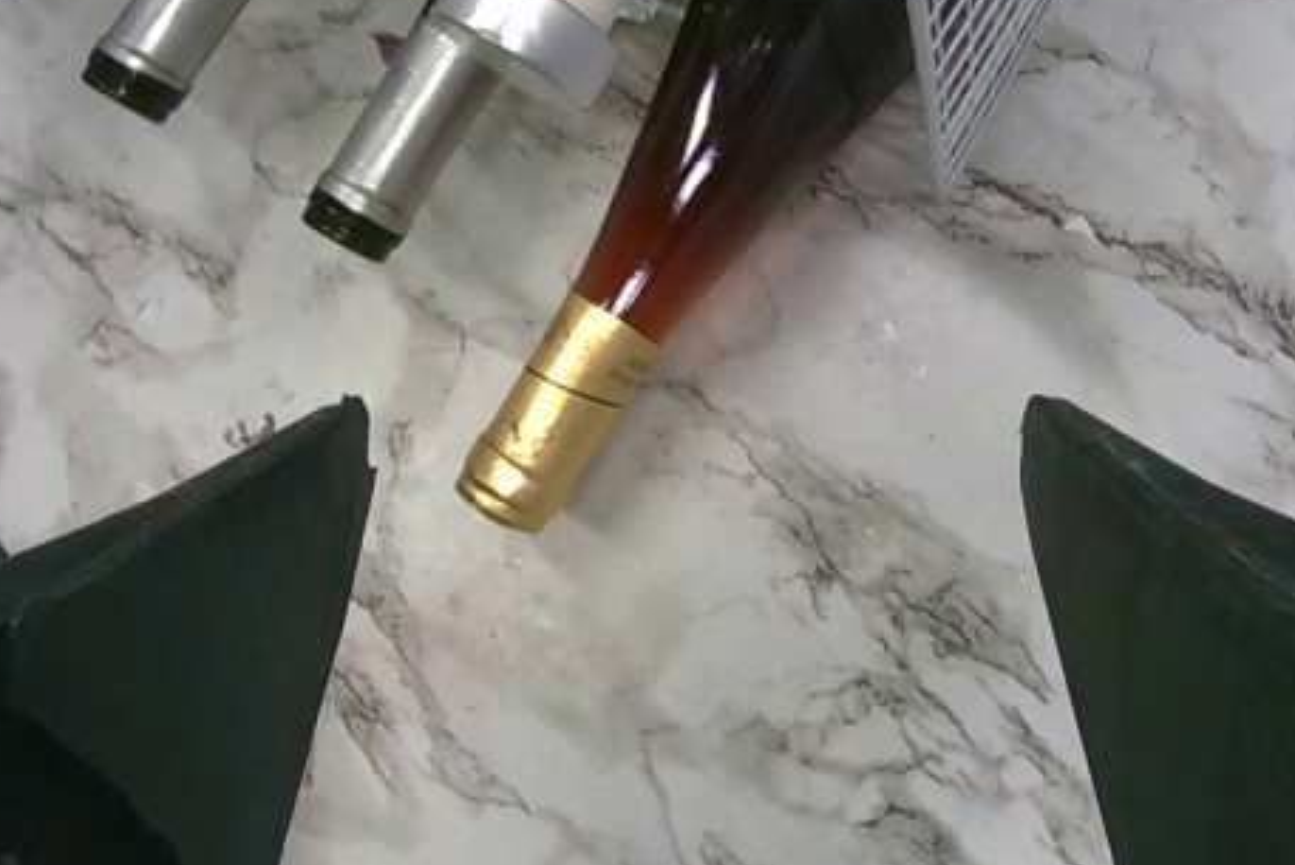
Prompt: Suppose a tracker confused the two and placed the gold cap @ [559, 415] at the bottle @ [792, 46]'s location. In the image, is its error toward the left or right?
Response: right

Prompt: In Hebrew reading order, which of the gold cap @ [559, 415] or the bottle @ [792, 46] would be read first?
Response: the bottle

Prompt: Trimming the picture strip by strip from its bottom, does the bottle @ [792, 46] survive longer than the gold cap @ [559, 415]?
Response: yes

Prompt: Which of the gold cap @ [559, 415] or the bottle @ [792, 46] has the larger y coordinate if y increases downward in the image?
Response: the gold cap

